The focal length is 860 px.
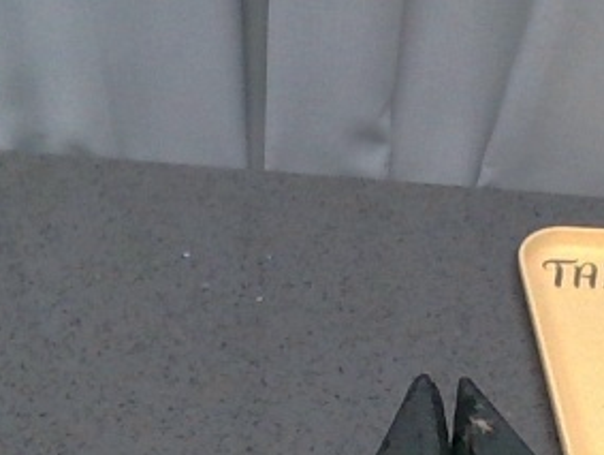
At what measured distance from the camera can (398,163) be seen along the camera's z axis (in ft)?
1.867

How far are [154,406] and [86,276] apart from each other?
110 millimetres

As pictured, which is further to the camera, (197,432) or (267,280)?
(267,280)

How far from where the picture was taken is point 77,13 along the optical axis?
1.726 ft

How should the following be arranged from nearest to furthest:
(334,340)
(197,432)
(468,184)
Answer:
1. (197,432)
2. (334,340)
3. (468,184)

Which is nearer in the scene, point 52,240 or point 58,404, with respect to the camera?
point 58,404

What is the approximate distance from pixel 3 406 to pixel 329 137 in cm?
26.2

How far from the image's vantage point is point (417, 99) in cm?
53.9

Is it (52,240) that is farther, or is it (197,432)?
(52,240)

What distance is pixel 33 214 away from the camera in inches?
20.92

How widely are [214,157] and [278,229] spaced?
8.3 cm

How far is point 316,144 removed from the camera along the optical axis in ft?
1.844

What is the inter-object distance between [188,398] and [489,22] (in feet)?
0.912

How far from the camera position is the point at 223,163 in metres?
0.582

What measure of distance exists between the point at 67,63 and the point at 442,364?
30.2cm

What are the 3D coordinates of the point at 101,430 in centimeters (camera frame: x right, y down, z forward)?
(-9.1, 9.2, 39.2)

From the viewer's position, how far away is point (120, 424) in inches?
15.58

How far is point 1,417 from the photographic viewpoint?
1.303 ft

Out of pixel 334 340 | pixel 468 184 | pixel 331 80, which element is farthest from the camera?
pixel 468 184

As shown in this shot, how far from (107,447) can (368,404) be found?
122 millimetres

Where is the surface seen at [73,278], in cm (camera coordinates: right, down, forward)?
(-12.6, 2.9, 48.2)

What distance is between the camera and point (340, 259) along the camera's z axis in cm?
50.5

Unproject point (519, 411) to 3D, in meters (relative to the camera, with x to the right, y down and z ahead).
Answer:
(0.107, 0.090, 0.409)
